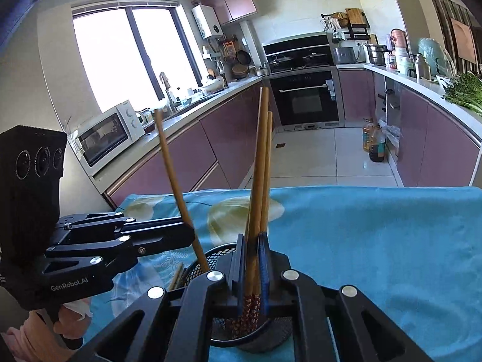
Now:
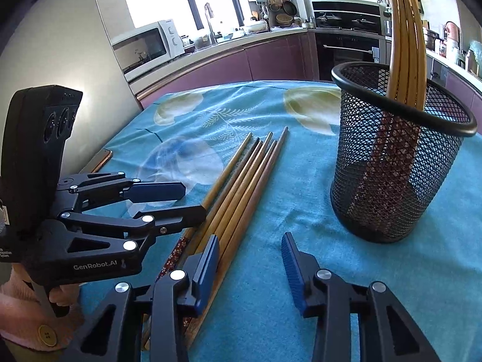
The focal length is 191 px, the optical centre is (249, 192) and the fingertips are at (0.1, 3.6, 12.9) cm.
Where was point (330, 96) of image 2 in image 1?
[245, 211]
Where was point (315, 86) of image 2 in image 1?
[233, 198]
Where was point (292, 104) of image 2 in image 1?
[213, 224]
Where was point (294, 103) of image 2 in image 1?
[214, 223]
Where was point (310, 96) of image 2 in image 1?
[227, 213]
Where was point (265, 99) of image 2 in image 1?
[195, 219]
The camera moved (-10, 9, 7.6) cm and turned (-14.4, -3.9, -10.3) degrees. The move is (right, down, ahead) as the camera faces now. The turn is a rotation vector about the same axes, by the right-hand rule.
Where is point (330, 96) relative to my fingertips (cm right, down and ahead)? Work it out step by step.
Match in image 1: (245, 211)
Lens distortion: too large to triangulate
Estimated depth ~ 23.2 cm
Right of the camera ~ 11.7 cm
Down from the camera ~ -13.8 cm
Offset = (right, down, depth) - fingertips = (11.7, -13.8, 23.2) - (0.1, 3.6, 12.9) = (11.6, -17.4, 10.3) cm
Between the fingers? no
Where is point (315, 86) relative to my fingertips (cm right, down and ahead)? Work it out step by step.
Match in image 1: (233, 198)
Lens distortion: too large to triangulate
Estimated depth ~ 25.5 cm
Right of the camera ~ 10.4 cm
Down from the camera ~ -16.8 cm
Offset = (right, down, depth) - fingertips = (10.4, -16.8, 25.5) - (0.1, 3.6, 12.9) = (10.3, -20.4, 12.6) cm
Between the fingers? no
